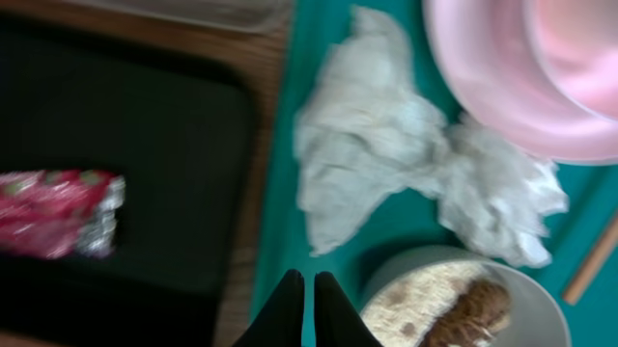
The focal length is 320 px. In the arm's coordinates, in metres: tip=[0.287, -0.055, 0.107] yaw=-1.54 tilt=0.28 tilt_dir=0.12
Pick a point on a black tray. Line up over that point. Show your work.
Black tray: pixel (133, 110)
Spot straight below the gripper: (312, 203)
Error right in the image ≈ -0.116 m
Error up in the image ≈ 0.055 m
Image right, in the arm's axes = (cos(yaw), sin(yaw)) = (cos(-1.54), sin(-1.54)) = (0.031, -1.000)
Image up, in the arm's axes = (-sin(yaw), cos(yaw)) = (1.000, 0.031)
Move = error right × image right + error up × image up = -0.116 × (0.031, -1.000) + 0.055 × (1.000, 0.031) = (0.051, 0.118) m
New position = tip + move = (0.287, -0.055) + (0.051, 0.118) = (0.338, 0.063) m
Length of the move = √(0.051² + 0.118²) = 0.129 m
Lined up before moving (within 0.02 m)? 0.129 ≥ 0.02, so no
